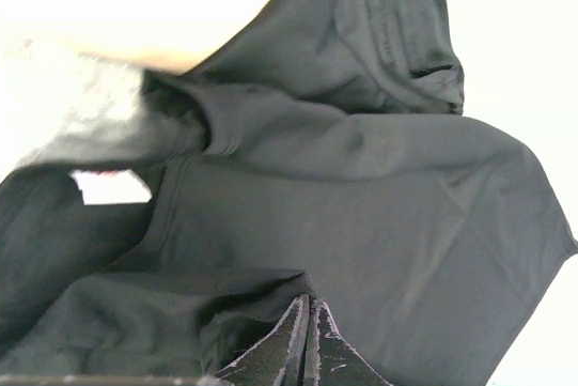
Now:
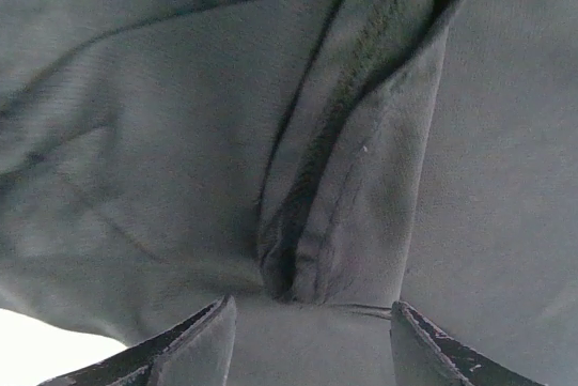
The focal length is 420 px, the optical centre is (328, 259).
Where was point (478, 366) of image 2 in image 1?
on the gripper
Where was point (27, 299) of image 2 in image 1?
out of view
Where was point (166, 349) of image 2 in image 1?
on the gripper
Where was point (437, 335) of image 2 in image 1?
on the gripper
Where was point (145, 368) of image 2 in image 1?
on the gripper
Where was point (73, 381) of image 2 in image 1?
on the gripper
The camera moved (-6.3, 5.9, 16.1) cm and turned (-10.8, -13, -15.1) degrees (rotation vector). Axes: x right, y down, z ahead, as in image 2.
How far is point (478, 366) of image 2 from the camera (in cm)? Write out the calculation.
Match in image 1: it moves with the camera, so can't triangulate
Depth by eye ≈ 8.8 cm
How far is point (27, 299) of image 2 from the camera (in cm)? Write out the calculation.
Match in image 1: out of view, so can't triangulate
Depth by eye ≈ 16.2 cm
